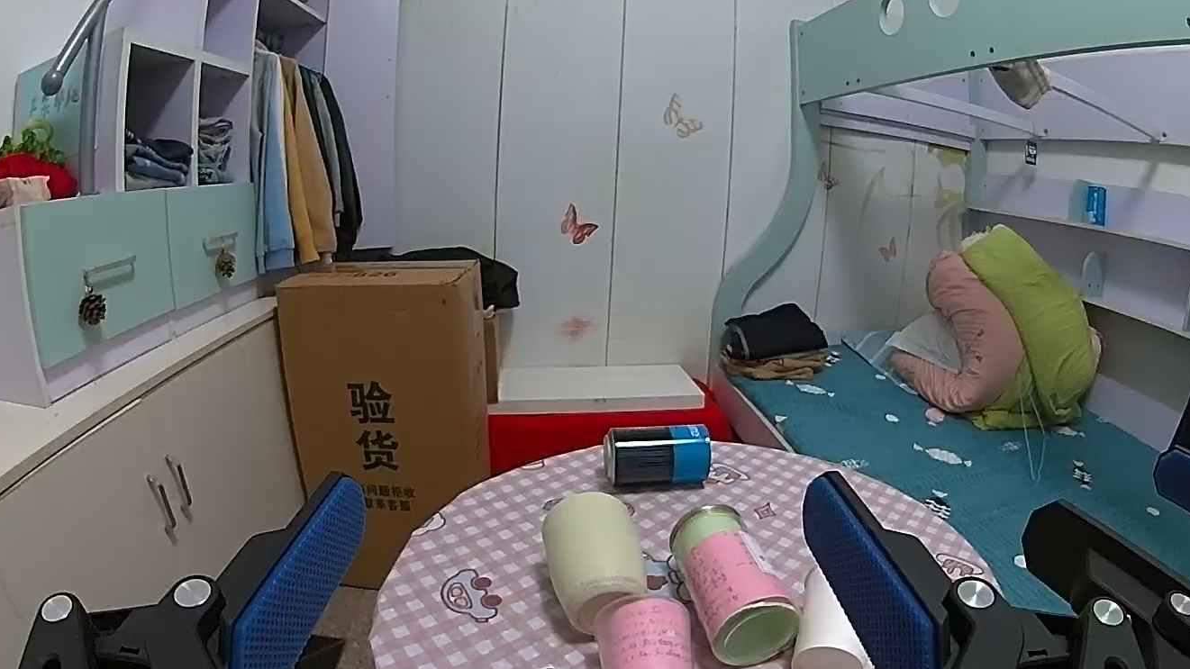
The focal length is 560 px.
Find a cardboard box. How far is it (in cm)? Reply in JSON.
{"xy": [385, 367], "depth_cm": 114.8}
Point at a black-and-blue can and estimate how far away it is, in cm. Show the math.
Position in the image: (640, 456)
Endpoints: (603, 458), (709, 454)
Apparent size = sqrt((709 - 603)**2 + (458 - 454)**2) = 106 px
Actual size ~ 11.6 cm
Depth = focal length * actual size / apparent size = 560 * 11.6 / 106 = 61.3 cm
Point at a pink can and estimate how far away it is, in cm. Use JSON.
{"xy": [645, 636], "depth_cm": 31.0}
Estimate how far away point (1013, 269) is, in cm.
133.7
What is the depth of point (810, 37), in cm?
161.2
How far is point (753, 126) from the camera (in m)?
1.807
